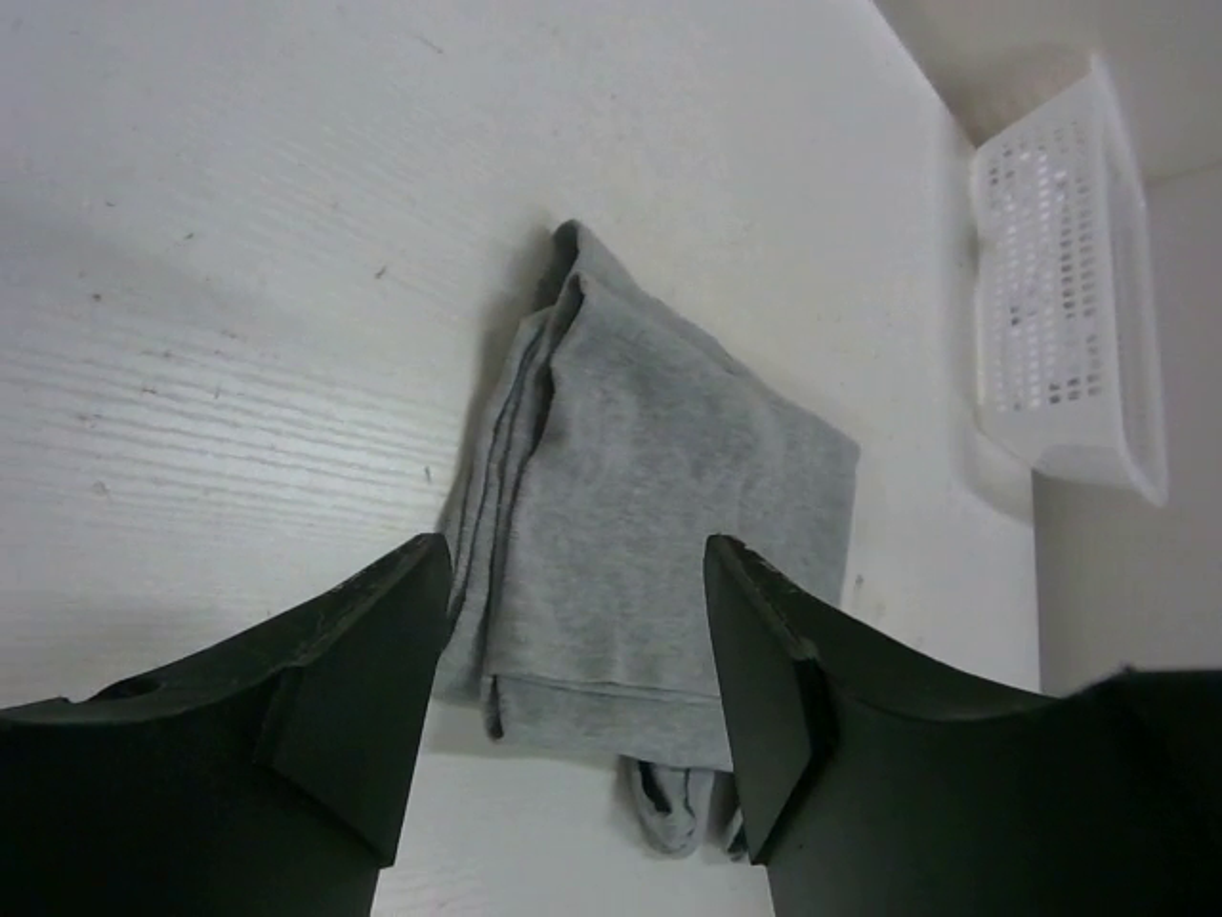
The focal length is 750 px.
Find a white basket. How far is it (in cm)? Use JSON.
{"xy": [1066, 339], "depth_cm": 57.3}
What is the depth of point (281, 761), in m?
0.074
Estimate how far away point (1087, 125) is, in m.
0.592
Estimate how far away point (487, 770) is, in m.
0.245
